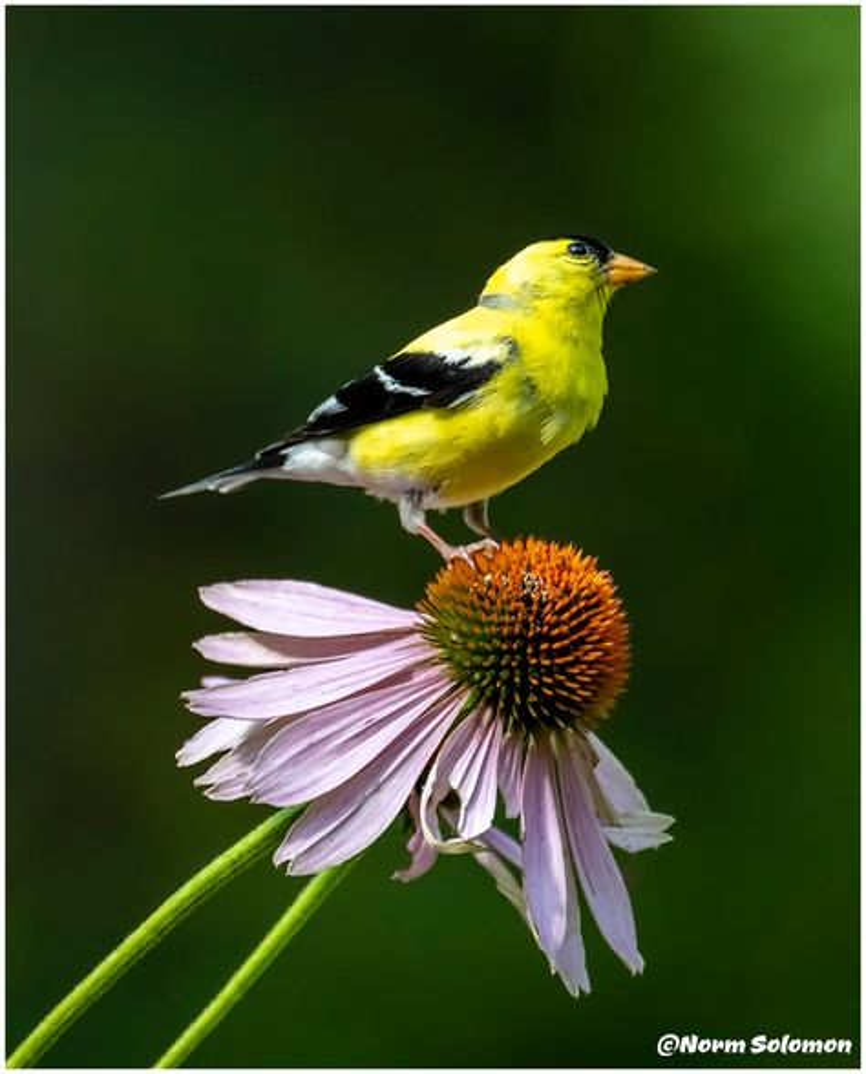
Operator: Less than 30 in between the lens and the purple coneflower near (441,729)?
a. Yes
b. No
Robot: a
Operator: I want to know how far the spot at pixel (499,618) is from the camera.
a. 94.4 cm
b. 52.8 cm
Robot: b
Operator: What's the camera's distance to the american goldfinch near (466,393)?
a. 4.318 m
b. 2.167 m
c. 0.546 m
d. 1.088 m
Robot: c
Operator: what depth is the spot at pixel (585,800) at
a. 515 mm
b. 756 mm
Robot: a
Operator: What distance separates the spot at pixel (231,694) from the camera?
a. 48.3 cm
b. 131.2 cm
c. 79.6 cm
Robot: a
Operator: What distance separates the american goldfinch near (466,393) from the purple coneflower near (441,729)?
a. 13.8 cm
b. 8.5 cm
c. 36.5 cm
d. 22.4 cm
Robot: b
